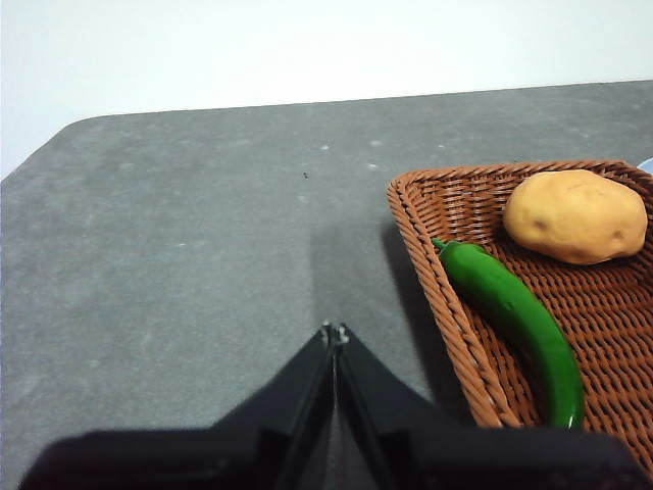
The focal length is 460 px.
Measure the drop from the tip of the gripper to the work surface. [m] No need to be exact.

0.11 m

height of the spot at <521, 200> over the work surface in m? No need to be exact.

0.06 m

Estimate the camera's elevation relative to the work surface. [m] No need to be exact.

0.21 m

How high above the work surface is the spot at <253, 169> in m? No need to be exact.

0.00 m

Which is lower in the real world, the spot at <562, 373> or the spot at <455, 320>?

the spot at <562, 373>

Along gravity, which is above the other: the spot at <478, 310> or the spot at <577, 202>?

the spot at <577, 202>

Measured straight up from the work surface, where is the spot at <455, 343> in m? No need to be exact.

0.05 m

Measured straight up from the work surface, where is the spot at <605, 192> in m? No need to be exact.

0.07 m

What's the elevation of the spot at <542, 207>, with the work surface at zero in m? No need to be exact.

0.06 m

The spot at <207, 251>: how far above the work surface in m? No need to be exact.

0.00 m

